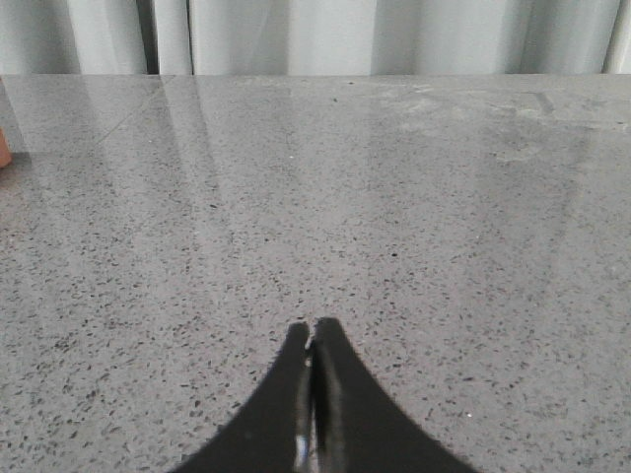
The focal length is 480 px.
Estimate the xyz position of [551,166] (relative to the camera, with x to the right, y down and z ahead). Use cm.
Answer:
(18.4, -4.5, 37.5)

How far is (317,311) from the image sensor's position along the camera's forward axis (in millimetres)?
229

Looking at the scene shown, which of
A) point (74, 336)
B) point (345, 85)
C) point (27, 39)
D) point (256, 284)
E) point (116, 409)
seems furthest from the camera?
point (27, 39)

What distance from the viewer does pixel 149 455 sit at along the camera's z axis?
6.56 inches

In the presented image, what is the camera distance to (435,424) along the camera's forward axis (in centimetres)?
17.7

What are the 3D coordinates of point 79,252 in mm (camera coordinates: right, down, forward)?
(-131, 16, 275)

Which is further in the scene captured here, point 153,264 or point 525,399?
point 153,264

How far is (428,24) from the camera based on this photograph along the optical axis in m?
0.605

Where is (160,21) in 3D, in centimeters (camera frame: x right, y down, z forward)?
(-18.7, -25.1, 60.3)

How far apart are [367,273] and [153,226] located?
0.450ft

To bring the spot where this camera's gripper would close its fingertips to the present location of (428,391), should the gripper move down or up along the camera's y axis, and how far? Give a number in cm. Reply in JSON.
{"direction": "down", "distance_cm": 3.3}

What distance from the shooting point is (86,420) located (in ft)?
0.588

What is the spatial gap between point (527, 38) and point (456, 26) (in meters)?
0.103

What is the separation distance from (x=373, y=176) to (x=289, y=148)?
0.089 m

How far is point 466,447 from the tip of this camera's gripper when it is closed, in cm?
8.5

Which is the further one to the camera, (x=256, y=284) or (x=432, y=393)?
(x=256, y=284)

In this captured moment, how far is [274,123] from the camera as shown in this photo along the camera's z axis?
470 millimetres

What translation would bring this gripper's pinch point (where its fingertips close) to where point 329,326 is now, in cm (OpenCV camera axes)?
(0.1, -0.9, -0.7)

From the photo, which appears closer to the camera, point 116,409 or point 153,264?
point 116,409

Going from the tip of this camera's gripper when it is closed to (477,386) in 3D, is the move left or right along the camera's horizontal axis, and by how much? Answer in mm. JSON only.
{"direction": "right", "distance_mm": 62}

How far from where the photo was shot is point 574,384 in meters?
0.192

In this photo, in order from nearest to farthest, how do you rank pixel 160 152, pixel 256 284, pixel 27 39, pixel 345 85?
pixel 256 284
pixel 160 152
pixel 345 85
pixel 27 39

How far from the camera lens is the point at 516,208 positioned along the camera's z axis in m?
0.316

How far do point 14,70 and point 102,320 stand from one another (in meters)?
0.569

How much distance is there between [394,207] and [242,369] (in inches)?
6.36

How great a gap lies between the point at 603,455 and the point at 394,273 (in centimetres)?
11.8

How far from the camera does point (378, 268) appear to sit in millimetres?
259
